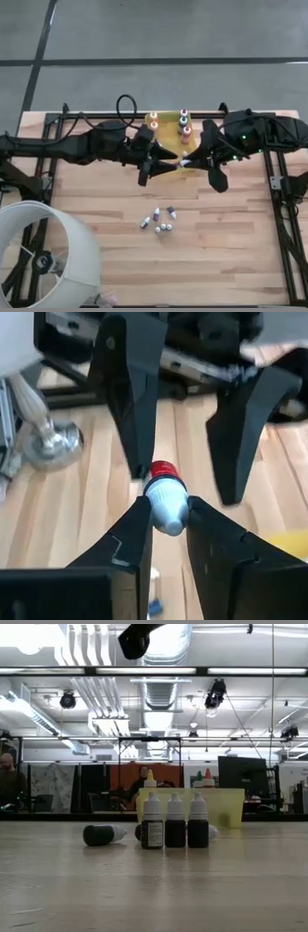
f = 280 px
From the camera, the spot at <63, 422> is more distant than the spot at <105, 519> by 0.11 m.
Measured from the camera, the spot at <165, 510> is 0.10 m away.
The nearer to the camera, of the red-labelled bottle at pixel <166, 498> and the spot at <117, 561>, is the spot at <117, 561>.
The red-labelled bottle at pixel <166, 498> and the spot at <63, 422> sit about 0.56 m from each other.
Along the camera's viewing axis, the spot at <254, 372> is 0.16 m out.
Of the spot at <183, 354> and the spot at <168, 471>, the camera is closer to the spot at <168, 471>.
